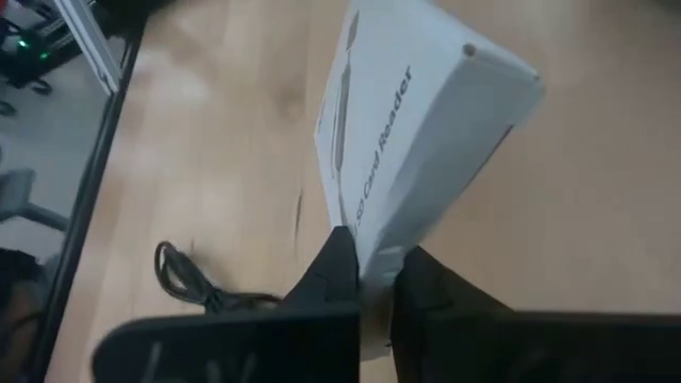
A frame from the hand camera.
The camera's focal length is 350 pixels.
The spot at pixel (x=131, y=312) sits 24.5 centimetres from the camera.
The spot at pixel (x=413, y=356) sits 7.6 centimetres from the camera.
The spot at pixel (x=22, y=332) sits 27.8 centimetres from the camera.
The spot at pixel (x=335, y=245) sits 8.9 centimetres from the camera.
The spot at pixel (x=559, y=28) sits 17.7 centimetres from the camera.
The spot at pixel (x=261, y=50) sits 28.6 centimetres from the camera.
